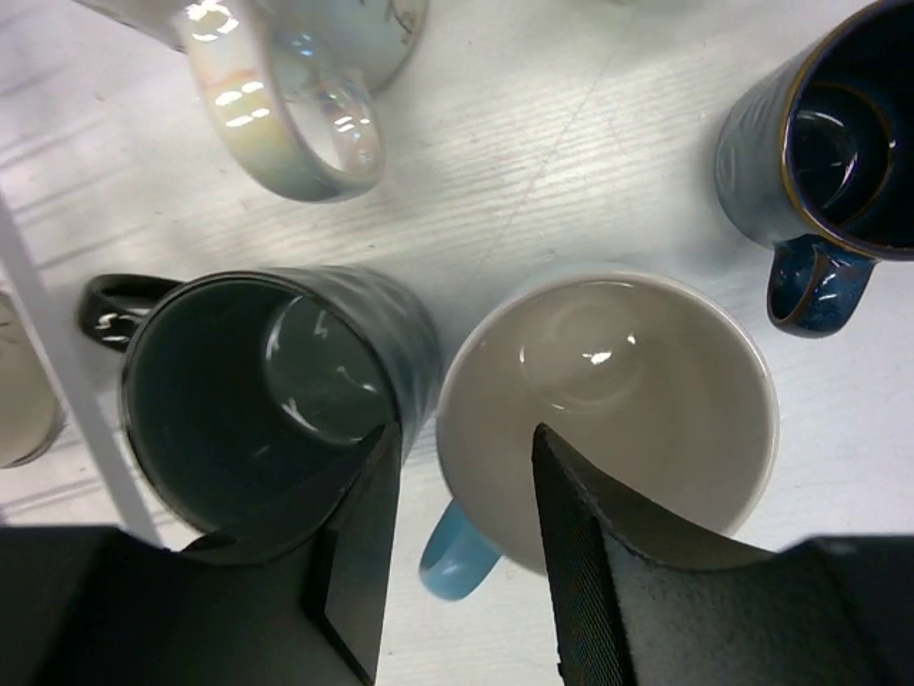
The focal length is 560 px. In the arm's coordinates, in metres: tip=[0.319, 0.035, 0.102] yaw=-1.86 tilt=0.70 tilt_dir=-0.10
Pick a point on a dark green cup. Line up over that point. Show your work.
Dark green cup: at (259, 375)
Where the gripper would land: (463, 419)
Offset right in the image: about -0.102 m
Offset up in the image: about -0.009 m (as if seen from straight overhead; perspective puts the point's pixel above the landing spot)
Image right, in the arm's axes = (cos(yaw), sin(yaw)) = (cos(-1.86), sin(-1.86)) = (-0.285, -0.958)
Image up, in the arm's axes = (-sin(yaw), cos(yaw)) = (0.958, -0.285)
Move = offset right * image right + offset up * image up = -0.102 * (-0.285, -0.958) + (-0.009) * (0.958, -0.285) = (0.020, 0.100) m
Goal = tip + move = (0.319, 0.035) + (0.020, 0.100) = (0.339, 0.135) m
Distance to move = sqrt(0.020^2 + 0.100^2) = 0.102 m
Lined up to begin with (within 0.02 m)? 0.102 >= 0.02, so no
